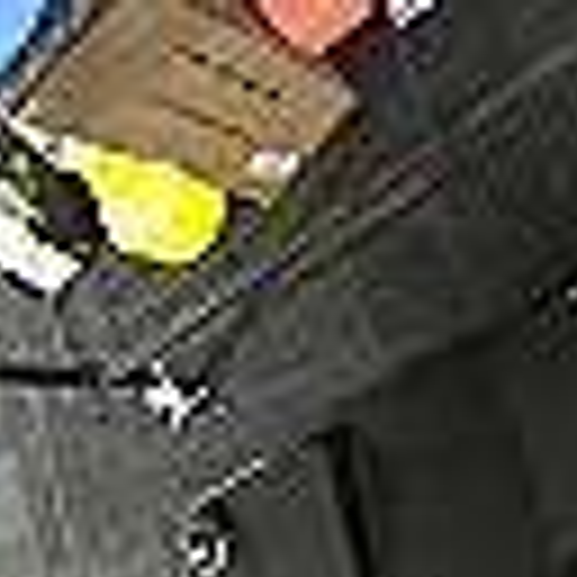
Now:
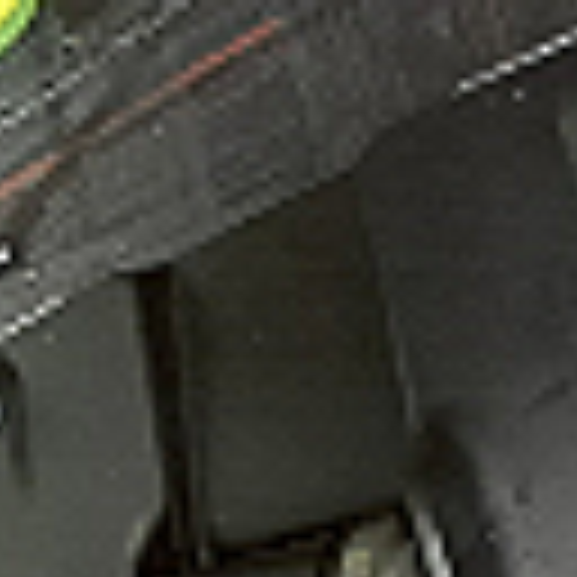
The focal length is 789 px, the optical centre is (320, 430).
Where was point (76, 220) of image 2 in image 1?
[260, 361]
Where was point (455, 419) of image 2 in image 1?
out of view
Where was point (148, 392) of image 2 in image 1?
[344, 535]
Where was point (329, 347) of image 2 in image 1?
[485, 494]
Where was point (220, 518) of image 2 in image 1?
out of view
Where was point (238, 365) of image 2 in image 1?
[413, 507]
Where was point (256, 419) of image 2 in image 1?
[431, 553]
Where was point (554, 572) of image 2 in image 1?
out of view
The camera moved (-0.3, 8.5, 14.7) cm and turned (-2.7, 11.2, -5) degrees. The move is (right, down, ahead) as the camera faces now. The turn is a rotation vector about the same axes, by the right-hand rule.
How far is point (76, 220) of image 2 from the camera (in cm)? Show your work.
Match in image 1: (260, 361)
Lens distortion: small
With the camera's turn undone = (260, 361) rotated by (2.7, -11.2, 5) degrees = (108, 308)
Disparity in y = 308 - 220 = 88 px
Pixels from centre = 308 - 430 = -122 px
Depth = (focal length * move down - pixels from centre * move ahead) / disparity = (789 * 8.5 - (-122) * 14.7) / 88 = (6706.5 - (-1793.4)) / 88 = 8499.9 / 88 = 96.6 cm
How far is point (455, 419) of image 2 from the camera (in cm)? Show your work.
Match in image 1: out of view, so can't triangulate
Estimated depth ~ 45.2 cm
